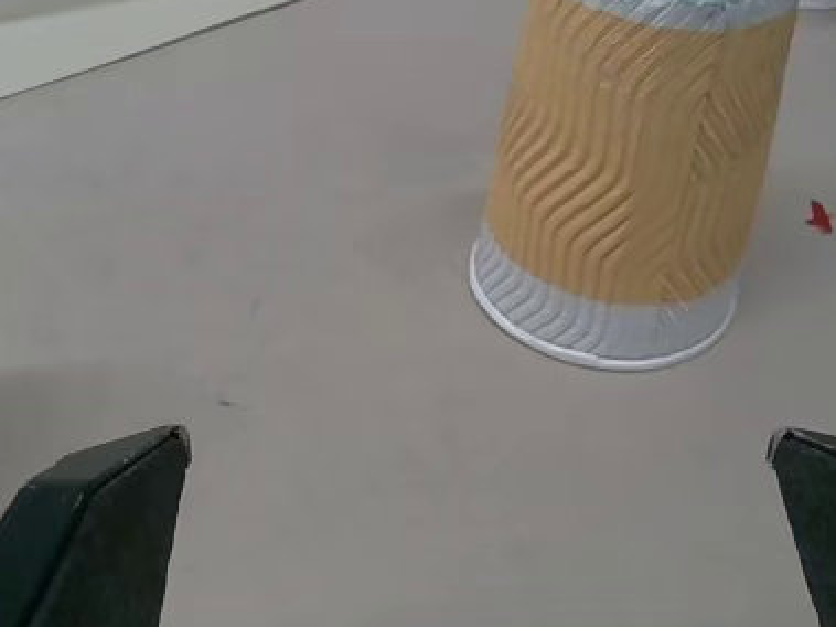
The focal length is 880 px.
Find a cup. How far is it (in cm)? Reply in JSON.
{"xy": [658, 25], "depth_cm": 17.1}
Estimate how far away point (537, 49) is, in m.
0.19
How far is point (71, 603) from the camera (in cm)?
6.8
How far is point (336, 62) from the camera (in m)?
0.32
